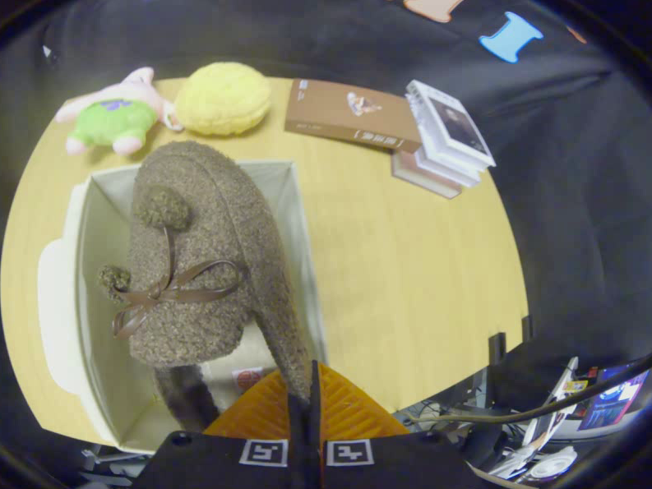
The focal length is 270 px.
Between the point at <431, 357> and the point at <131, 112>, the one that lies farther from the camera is the point at <431, 357>.
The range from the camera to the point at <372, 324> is 392 millimetres.
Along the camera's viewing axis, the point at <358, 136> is 468 millimetres out.
